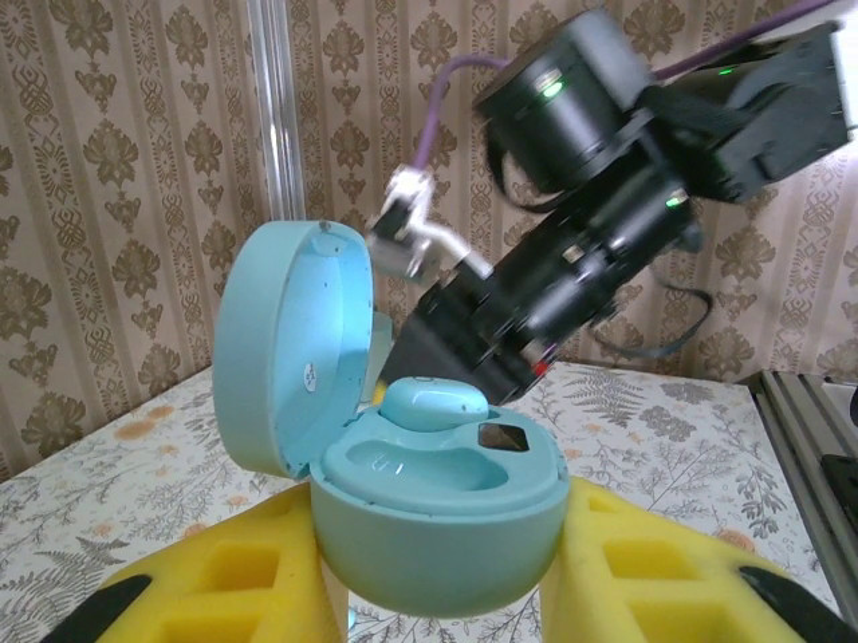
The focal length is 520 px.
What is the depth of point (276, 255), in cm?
8.4
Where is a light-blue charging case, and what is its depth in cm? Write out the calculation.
Pixel: (439, 488)
Endpoints: (227, 280), (526, 592)
Apparent size = sqrt((526 - 227)^2 + (592 - 280)^2) = 432 px
Actual size: about 6.5 cm
Distance = focal length * actual size / apparent size = 520 * 6.5 / 432 = 7.8 cm
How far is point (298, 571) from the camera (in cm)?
6.8
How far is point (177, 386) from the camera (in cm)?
68.5
